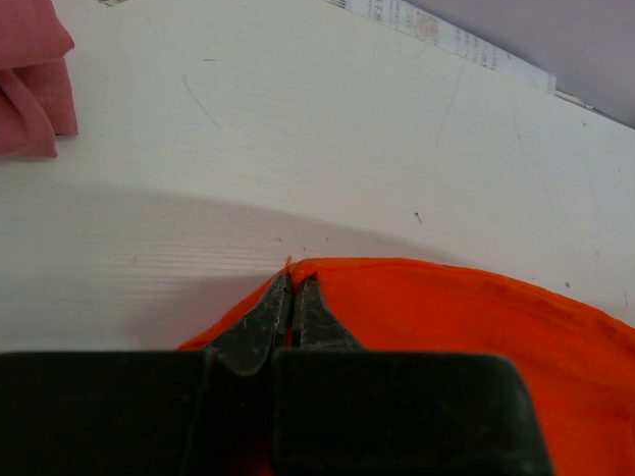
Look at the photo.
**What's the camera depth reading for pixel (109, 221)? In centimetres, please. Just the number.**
22.6

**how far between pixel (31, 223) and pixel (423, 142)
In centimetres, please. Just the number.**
29.4

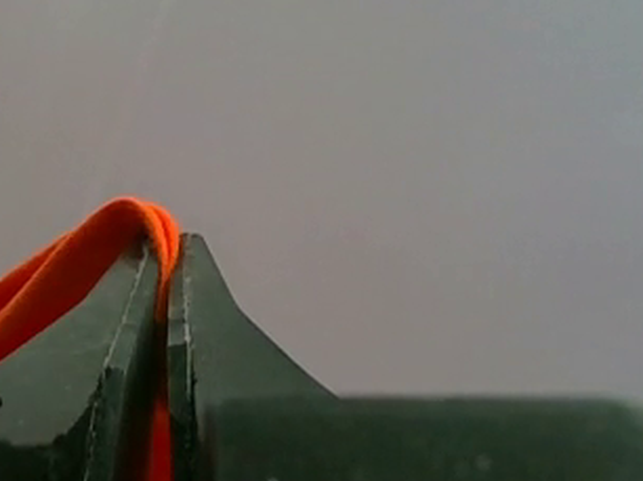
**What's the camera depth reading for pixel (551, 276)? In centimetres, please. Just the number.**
99.3

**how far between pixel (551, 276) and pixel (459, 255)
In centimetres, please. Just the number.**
10.4

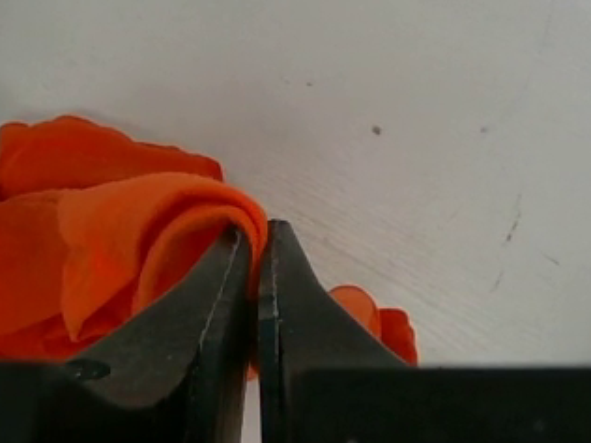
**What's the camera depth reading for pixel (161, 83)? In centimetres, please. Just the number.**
49.6

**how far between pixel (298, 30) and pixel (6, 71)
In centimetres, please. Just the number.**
20.3

